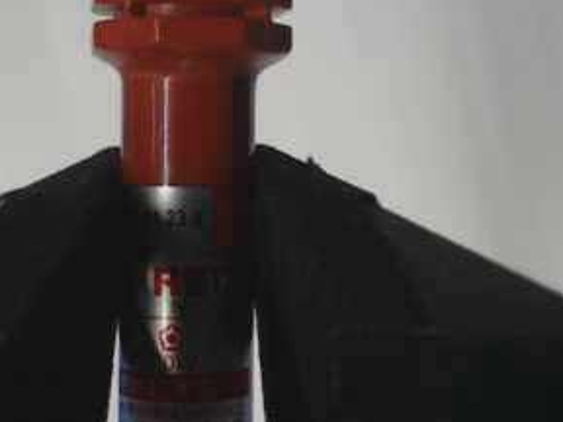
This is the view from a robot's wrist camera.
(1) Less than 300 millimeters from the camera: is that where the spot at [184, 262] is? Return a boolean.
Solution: True
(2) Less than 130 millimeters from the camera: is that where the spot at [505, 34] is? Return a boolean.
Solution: False
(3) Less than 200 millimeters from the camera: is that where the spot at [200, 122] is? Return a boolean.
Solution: True
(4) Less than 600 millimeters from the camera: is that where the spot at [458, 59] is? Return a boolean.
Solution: True
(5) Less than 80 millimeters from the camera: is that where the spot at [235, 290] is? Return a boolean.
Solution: False
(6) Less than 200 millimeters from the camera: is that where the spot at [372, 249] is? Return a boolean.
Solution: True
